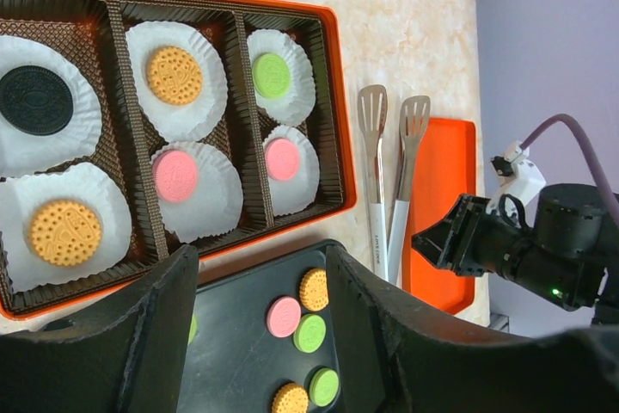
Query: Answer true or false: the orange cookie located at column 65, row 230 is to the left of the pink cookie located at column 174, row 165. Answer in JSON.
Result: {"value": "true"}
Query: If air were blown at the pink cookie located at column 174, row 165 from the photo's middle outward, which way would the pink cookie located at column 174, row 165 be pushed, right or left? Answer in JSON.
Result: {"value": "left"}
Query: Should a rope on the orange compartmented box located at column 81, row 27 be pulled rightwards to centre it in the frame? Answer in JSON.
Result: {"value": "yes"}
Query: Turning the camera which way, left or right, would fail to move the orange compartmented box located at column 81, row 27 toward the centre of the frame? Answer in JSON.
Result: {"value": "right"}
